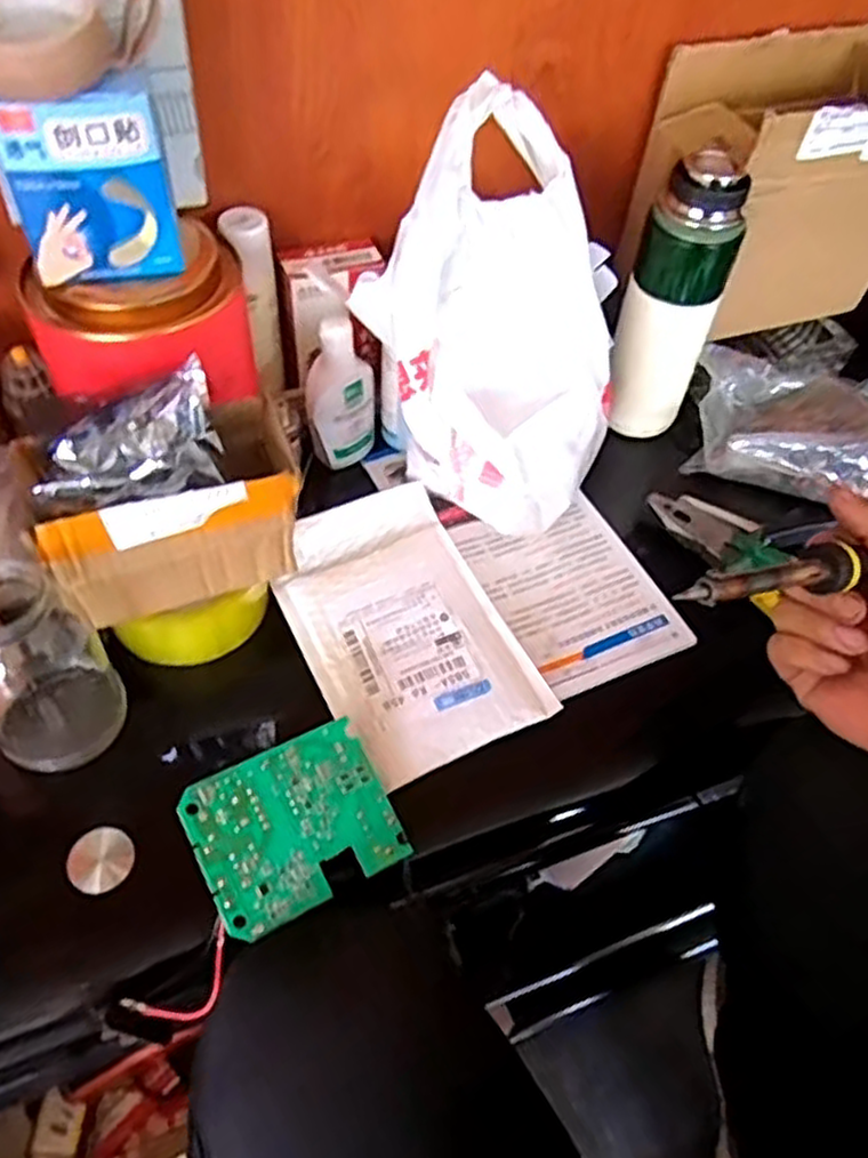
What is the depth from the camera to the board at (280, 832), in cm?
43.5
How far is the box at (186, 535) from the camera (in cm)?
48.5
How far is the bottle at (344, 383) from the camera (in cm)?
60.0
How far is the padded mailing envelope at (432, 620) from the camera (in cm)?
53.0
